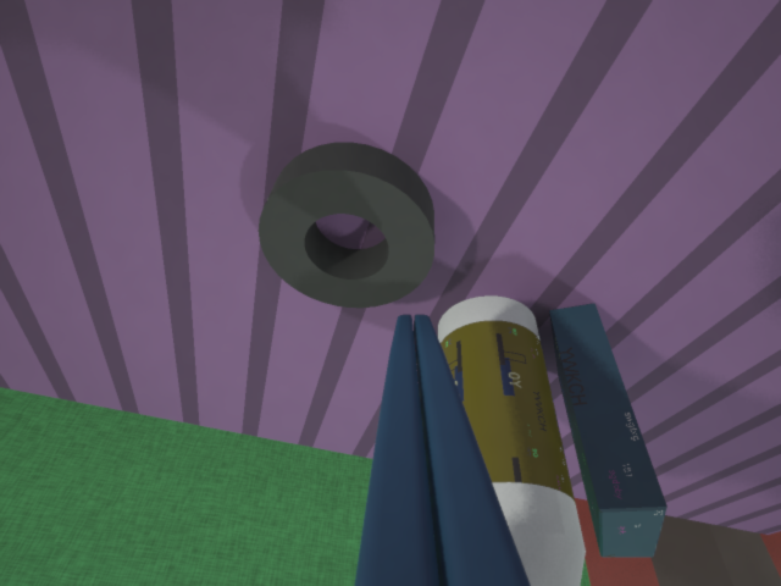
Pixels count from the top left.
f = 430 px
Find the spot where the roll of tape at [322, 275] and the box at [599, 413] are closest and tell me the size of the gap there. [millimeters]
70 millimetres

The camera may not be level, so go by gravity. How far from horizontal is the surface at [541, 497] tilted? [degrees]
90 degrees

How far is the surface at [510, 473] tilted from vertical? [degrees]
0 degrees

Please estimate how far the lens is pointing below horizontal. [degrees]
44 degrees

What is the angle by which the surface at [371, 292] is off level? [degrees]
0 degrees

